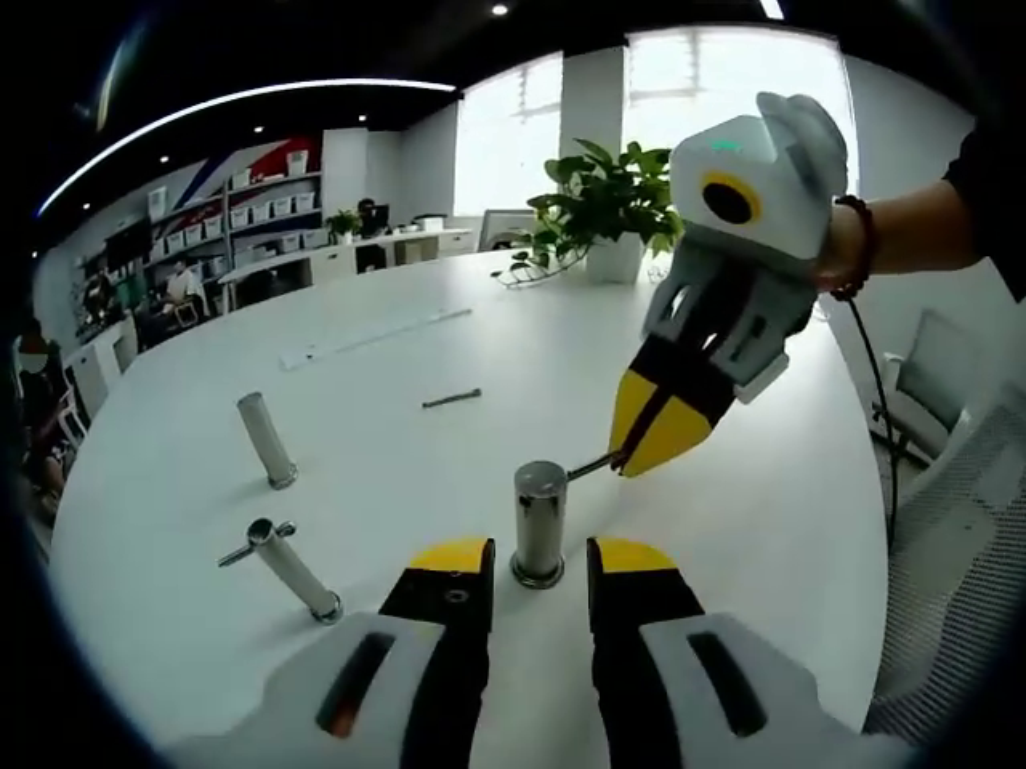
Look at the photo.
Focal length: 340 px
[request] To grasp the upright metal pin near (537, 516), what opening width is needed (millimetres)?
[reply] 18 mm
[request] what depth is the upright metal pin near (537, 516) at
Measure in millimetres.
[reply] 120 mm
